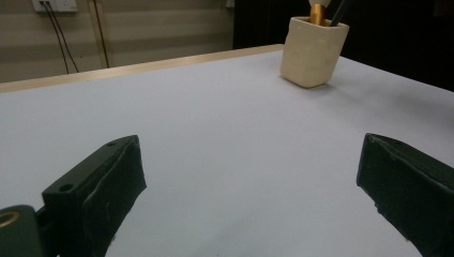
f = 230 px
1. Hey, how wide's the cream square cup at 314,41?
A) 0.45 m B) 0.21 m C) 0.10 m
C
